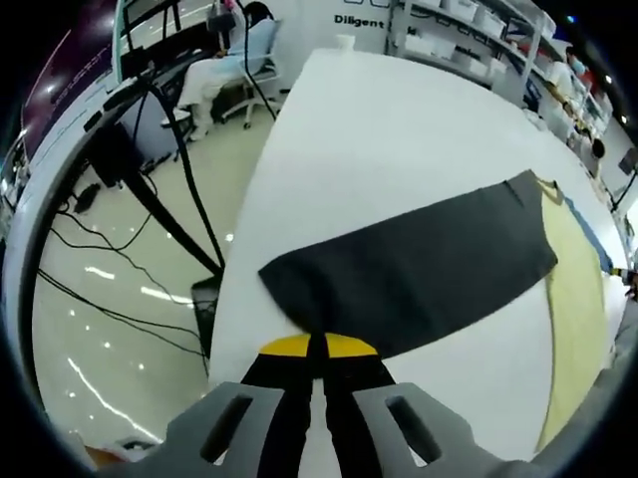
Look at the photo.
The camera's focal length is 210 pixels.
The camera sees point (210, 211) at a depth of 45 in.
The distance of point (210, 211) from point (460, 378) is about 52 in.
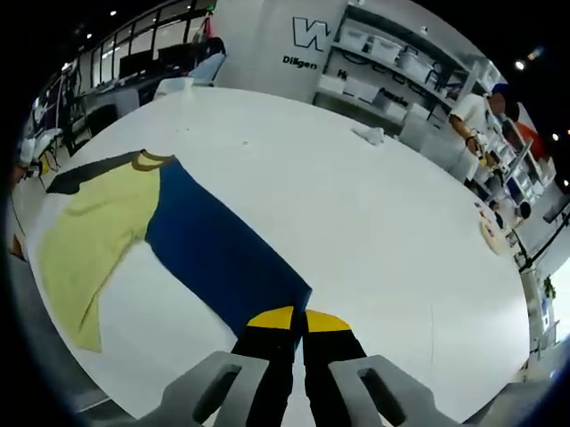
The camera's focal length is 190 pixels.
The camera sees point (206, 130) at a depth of 18 in.
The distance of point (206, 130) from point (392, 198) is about 22 in.
